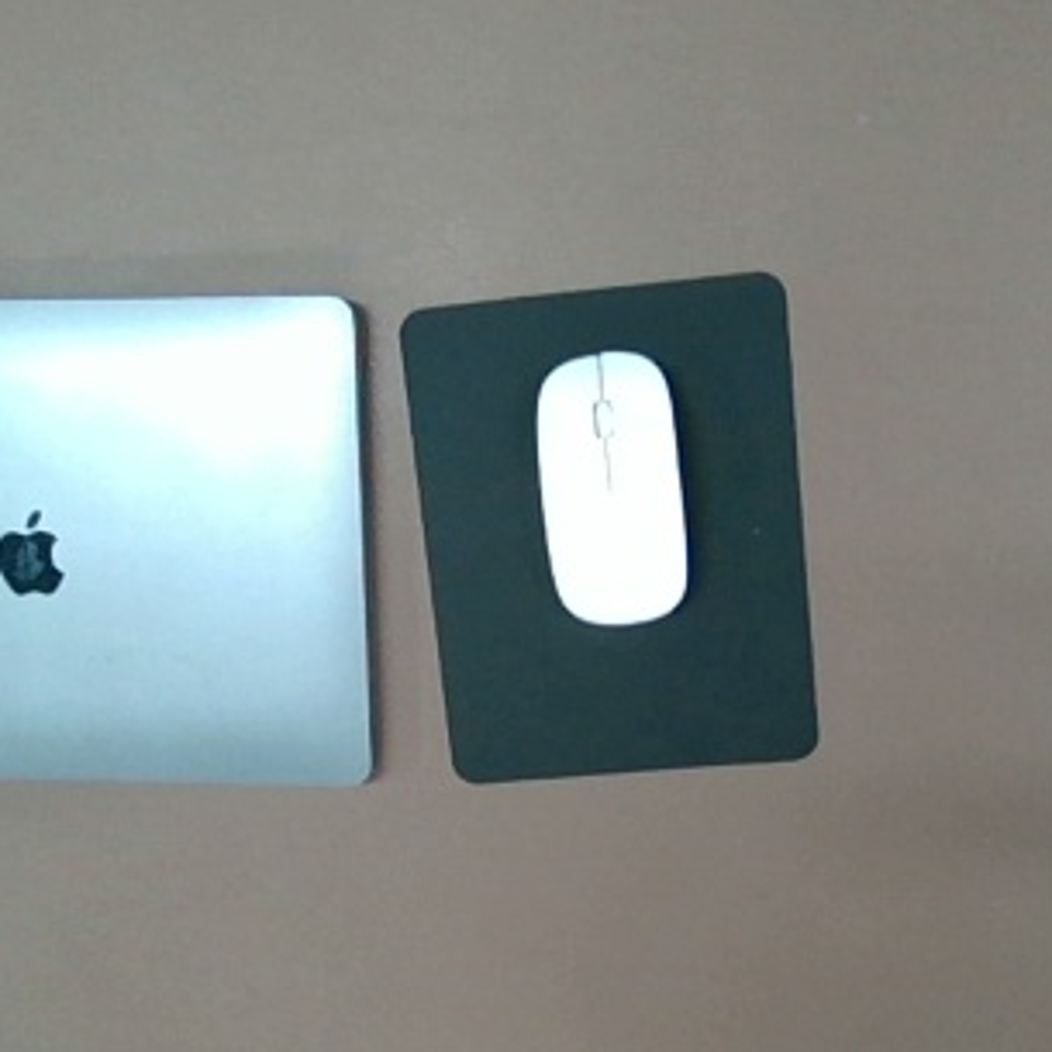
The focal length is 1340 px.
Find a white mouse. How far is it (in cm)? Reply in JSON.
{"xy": [612, 494], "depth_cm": 56.2}
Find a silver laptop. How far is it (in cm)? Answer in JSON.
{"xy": [36, 543], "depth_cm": 58.9}
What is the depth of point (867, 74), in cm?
53.7
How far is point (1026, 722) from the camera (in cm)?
58.4
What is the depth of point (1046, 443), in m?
0.560
